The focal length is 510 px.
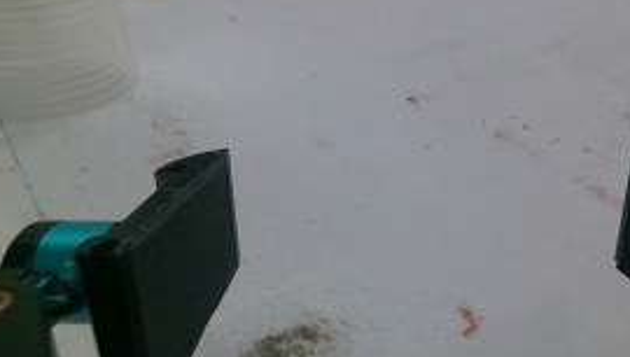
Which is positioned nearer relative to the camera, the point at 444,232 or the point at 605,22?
the point at 444,232

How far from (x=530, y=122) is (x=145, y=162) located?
7.05 inches

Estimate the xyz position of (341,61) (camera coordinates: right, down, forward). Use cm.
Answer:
(1.6, -6.8, 29.6)

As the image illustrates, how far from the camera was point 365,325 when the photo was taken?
15.2 cm

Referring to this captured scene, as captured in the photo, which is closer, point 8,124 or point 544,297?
point 544,297

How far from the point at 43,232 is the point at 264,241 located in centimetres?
10.0

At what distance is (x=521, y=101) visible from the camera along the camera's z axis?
0.846ft

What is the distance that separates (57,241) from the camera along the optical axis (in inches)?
3.30

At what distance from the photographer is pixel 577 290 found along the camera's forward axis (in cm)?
15.8

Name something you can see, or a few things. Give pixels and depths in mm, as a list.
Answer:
- small orange fleck [470,320]: 151 mm

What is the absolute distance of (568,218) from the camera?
0.608ft

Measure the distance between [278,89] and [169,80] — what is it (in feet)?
0.192

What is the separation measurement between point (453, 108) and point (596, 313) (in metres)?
0.130

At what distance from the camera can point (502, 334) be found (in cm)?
14.7

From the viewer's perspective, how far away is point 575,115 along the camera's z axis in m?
0.246

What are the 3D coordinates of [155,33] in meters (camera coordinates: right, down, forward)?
(-0.098, -0.090, 0.331)

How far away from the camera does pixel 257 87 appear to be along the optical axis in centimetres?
27.3

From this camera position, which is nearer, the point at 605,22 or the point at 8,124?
the point at 8,124
